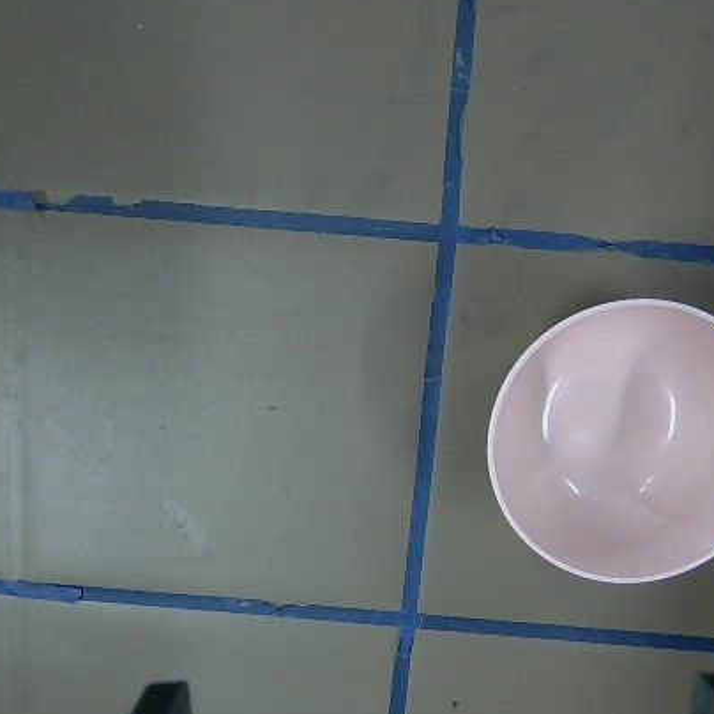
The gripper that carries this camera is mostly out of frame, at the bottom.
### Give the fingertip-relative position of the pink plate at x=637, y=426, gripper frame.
0.14 m right, 0.01 m up and 0.32 m forward.

